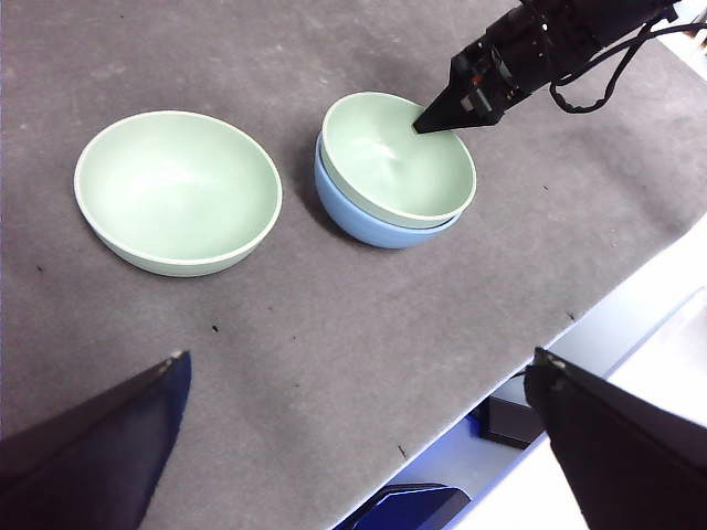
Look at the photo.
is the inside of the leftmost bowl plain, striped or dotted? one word Plain
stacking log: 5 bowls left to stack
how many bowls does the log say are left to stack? The log says 5 bowls are left to stack.
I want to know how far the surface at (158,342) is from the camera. approx. 346 mm
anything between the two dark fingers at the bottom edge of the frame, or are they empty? They're empty, with nothing held between them.
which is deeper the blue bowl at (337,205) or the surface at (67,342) the blue bowl at (337,205)
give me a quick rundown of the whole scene Three bowls are on a grey-brown surface: a pale green one on the left, and another pale green one sitting tilted in a blue one. A black gripper reaches in from the top right to the rim of the stacked green bowl. Dark gripper fingers show at the bottom left and right, and there's a white and bluish area past the surface's edge at the lower right.
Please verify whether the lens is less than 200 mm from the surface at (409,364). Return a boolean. false
